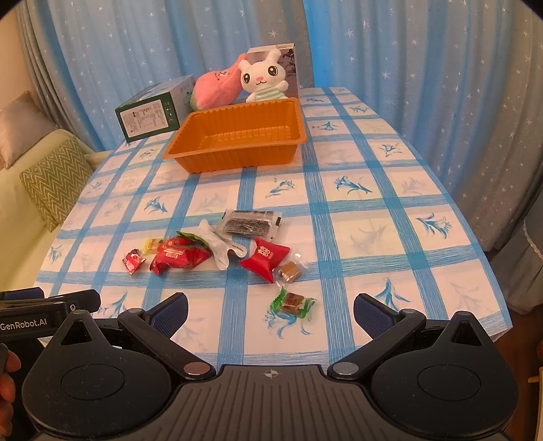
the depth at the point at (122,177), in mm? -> about 545 mm
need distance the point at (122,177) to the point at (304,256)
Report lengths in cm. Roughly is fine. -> about 50 cm
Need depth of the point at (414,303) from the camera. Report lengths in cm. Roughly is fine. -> about 25 cm
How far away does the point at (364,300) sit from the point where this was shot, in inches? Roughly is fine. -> about 5 in
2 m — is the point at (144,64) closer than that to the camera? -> yes
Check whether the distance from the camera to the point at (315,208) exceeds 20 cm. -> yes
